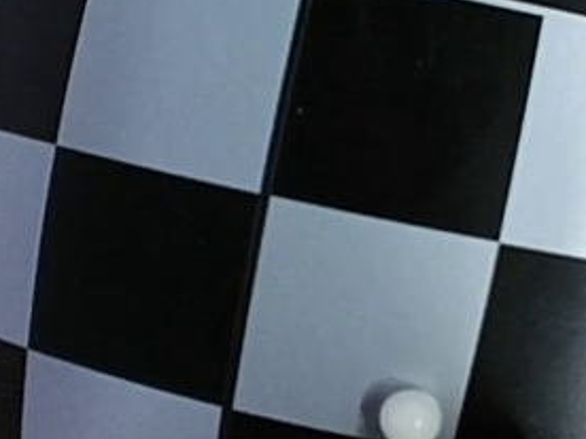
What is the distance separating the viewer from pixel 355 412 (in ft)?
0.33

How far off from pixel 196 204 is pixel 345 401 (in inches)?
1.35

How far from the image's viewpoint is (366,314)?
3.91 inches

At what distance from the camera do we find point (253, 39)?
0.321 ft

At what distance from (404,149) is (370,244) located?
1.4cm

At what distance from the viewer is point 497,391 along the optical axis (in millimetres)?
98

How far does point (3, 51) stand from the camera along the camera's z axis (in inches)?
4.09

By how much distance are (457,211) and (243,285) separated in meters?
0.03

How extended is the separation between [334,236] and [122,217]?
0.100 ft

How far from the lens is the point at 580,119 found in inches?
3.63

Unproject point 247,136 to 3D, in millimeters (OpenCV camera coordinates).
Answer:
(-6, -11, 99)

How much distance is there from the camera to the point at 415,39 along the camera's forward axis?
0.310 feet

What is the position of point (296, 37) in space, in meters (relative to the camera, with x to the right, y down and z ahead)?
(0.000, -0.025, 0.097)

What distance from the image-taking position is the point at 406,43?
95 millimetres

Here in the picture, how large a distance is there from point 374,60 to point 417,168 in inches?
0.61

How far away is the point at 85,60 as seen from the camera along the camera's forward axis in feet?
0.33

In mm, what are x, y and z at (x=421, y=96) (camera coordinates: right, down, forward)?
(17, -16, 95)
